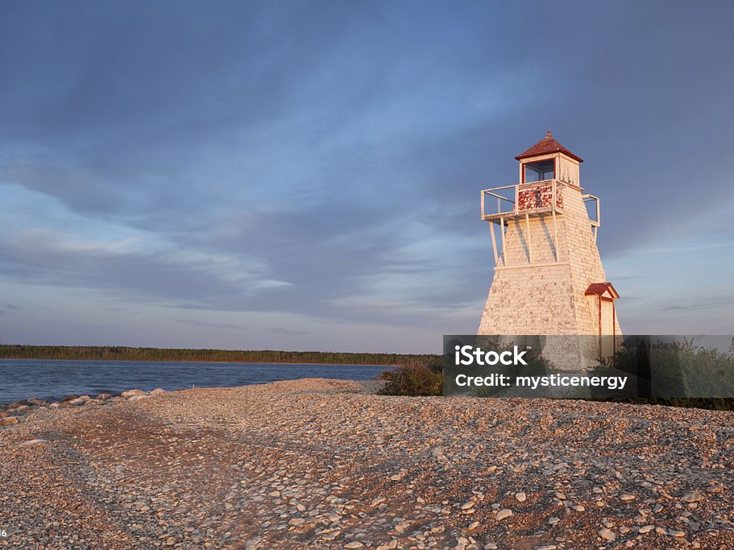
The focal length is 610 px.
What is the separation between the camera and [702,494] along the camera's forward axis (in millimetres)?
6616

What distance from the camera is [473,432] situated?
1071cm

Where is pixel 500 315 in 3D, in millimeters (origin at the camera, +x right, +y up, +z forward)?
(5631, -1700, 25635)

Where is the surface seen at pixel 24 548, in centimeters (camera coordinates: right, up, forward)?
(-390, -312, 690)

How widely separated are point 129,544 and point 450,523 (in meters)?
3.64

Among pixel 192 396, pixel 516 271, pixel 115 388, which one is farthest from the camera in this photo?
pixel 115 388

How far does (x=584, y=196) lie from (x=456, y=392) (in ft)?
43.4

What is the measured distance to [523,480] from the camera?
7.56 meters

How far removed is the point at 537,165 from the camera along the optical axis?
26.7m

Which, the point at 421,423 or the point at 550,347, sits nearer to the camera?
the point at 421,423

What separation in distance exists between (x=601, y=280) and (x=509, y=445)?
1884 cm

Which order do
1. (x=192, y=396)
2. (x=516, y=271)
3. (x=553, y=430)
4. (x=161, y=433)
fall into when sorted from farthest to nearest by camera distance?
(x=516, y=271)
(x=192, y=396)
(x=161, y=433)
(x=553, y=430)

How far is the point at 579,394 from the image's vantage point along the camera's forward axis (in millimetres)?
16291

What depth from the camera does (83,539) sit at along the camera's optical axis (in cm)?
712

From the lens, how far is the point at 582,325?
23.8 meters

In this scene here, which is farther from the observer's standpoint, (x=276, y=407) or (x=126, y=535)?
(x=276, y=407)

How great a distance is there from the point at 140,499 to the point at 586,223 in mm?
22914

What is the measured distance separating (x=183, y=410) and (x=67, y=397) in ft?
38.5

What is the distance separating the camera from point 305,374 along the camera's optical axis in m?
54.9

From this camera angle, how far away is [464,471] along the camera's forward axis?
8205 mm

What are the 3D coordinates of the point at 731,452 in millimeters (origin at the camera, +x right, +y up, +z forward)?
(4825, -2350, 8090)

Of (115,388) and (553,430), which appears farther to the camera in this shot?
(115,388)

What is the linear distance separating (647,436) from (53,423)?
45.4 feet
